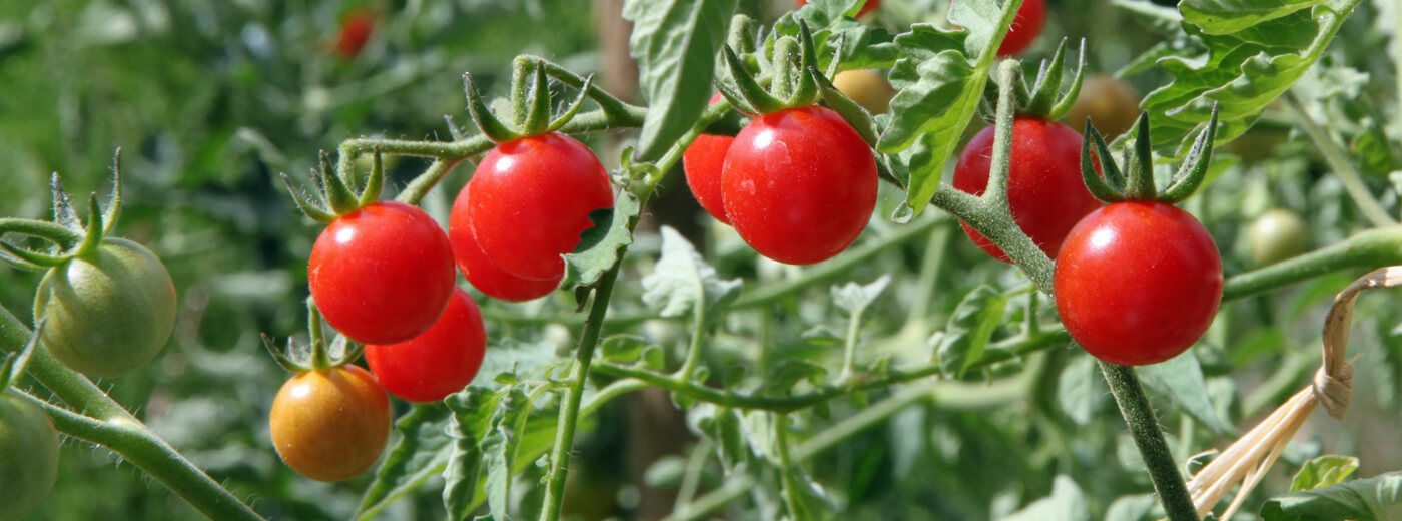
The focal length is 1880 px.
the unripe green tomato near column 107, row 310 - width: 1.0 inches
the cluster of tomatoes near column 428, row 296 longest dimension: 3.0 inches
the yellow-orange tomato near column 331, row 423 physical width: 0.9 inches
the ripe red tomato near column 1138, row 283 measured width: 1.0 inches
